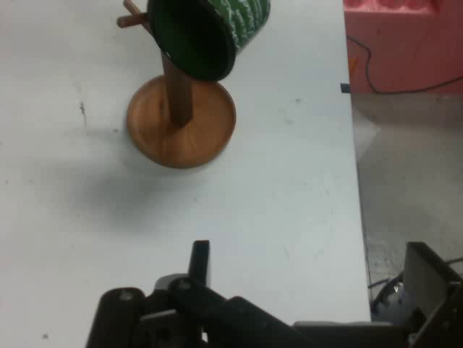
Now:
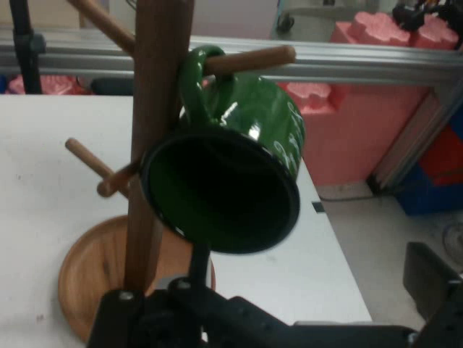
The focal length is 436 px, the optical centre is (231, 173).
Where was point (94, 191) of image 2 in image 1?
hidden
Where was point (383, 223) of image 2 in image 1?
out of view
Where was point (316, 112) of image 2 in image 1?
[414, 12]
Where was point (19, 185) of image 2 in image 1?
[115, 43]
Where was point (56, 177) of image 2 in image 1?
[140, 41]
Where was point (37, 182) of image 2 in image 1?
[127, 42]
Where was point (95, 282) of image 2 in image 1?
[152, 114]
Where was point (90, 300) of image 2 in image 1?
[147, 125]
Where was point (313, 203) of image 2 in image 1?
[341, 84]
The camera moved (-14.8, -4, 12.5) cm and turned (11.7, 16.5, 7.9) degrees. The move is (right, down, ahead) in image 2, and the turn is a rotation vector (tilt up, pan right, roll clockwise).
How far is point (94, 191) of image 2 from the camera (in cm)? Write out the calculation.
Match in image 1: hidden, so can't triangulate
Estimated depth ≈ 51.7 cm
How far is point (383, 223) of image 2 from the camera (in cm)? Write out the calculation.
Match in image 1: out of view, so can't triangulate
Estimated depth ≈ 138.6 cm
